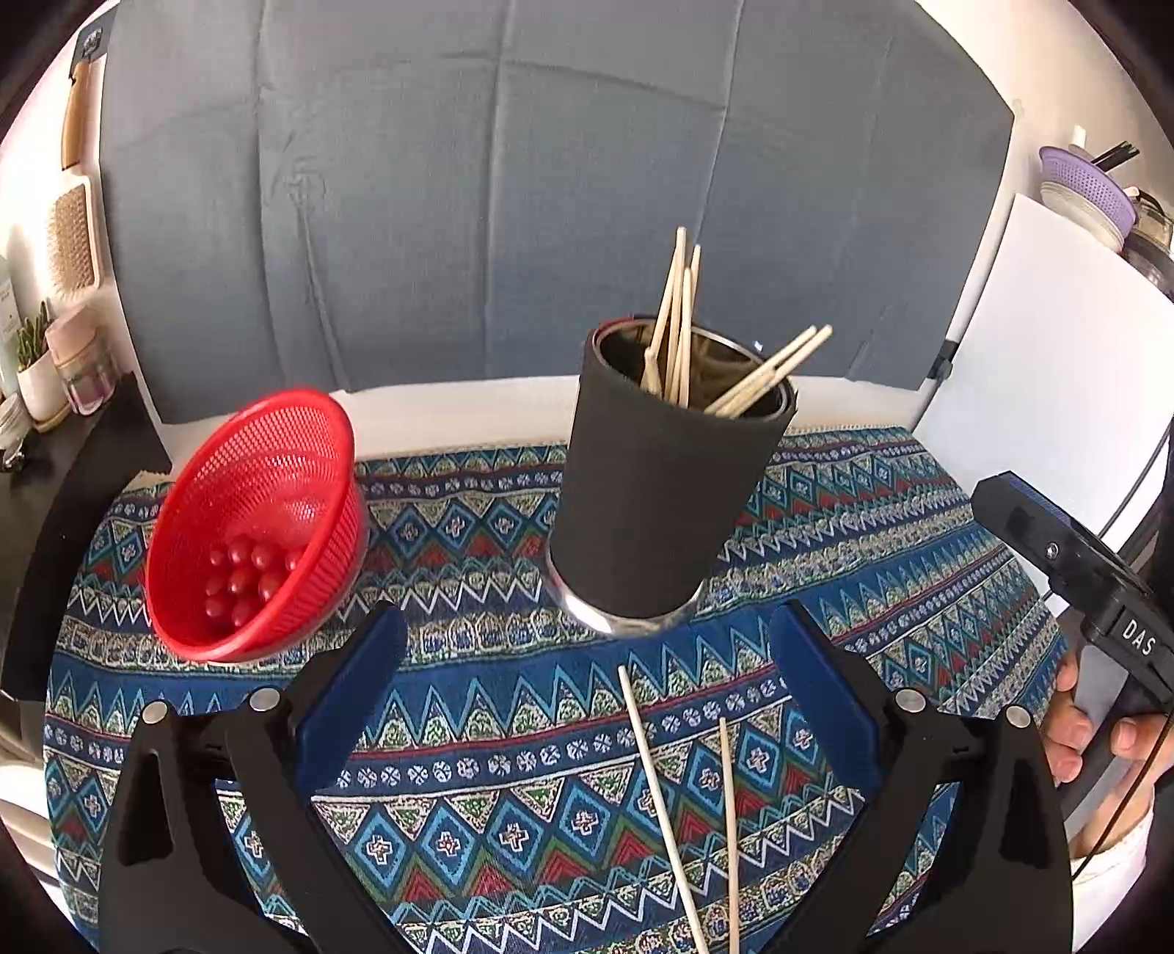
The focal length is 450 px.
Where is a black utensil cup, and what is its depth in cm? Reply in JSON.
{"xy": [658, 478], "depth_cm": 19.5}
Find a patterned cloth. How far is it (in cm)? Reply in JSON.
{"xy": [491, 806], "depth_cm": 18.3}
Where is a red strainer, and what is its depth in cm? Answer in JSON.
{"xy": [275, 475], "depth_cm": 27.4}
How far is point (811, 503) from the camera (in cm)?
39.7
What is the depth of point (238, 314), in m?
0.303
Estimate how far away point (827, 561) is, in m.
0.346
